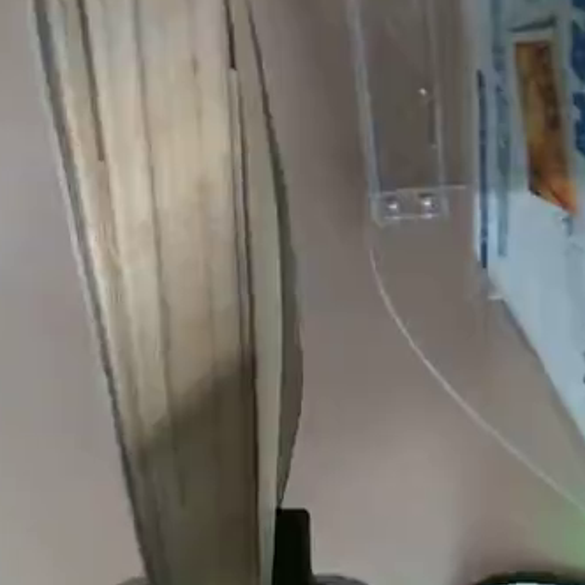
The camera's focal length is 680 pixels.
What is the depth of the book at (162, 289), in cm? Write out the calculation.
Real size ≈ 2.6 cm
Edge pixels: (90, 302), (283, 268)
Size in the image = √((283 − 90)² + (302 − 268)²) = 196 px
Distance = focal length × real size / size in the image = 680 × 2.6 / 196 = 9.0 cm
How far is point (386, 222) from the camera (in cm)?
42.7
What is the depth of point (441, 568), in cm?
61.9
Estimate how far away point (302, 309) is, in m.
0.47
